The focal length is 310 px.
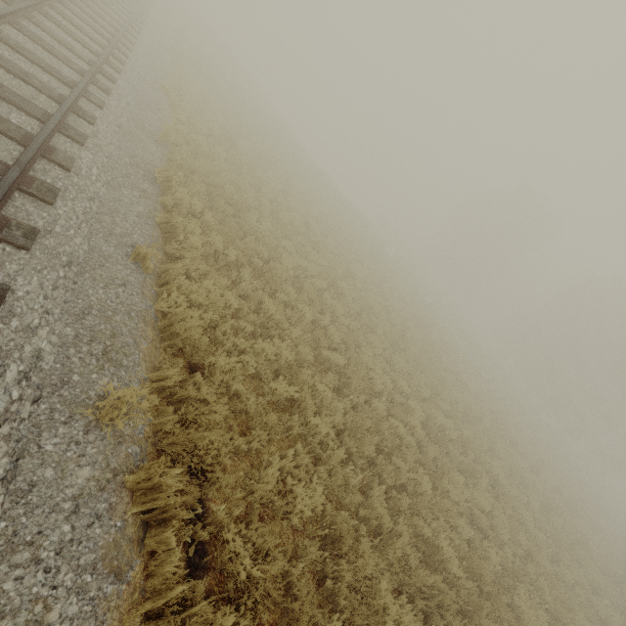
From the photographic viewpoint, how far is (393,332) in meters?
13.5

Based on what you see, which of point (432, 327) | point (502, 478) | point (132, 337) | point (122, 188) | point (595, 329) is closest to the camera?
point (132, 337)

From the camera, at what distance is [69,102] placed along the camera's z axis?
237 inches

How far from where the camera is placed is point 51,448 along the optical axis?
292cm

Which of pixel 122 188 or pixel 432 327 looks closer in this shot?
pixel 122 188

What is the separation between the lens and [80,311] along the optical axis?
3.96m

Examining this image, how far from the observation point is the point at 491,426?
16.5 meters

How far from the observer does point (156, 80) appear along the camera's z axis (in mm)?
11914

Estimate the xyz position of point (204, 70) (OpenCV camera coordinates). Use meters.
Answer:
(-6.92, -15.49, 20.03)

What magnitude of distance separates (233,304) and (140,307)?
7.22 ft

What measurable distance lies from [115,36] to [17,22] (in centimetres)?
461

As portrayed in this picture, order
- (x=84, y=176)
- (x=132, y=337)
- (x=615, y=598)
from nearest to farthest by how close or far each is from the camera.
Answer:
(x=132, y=337)
(x=84, y=176)
(x=615, y=598)

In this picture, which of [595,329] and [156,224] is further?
[595,329]

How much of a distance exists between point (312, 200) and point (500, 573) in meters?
19.0

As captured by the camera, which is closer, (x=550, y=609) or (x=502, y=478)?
(x=550, y=609)

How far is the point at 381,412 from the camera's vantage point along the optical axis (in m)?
8.40

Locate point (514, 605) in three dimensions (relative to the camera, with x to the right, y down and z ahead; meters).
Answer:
(4.83, 7.04, 7.52)

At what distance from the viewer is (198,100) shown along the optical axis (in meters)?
14.5
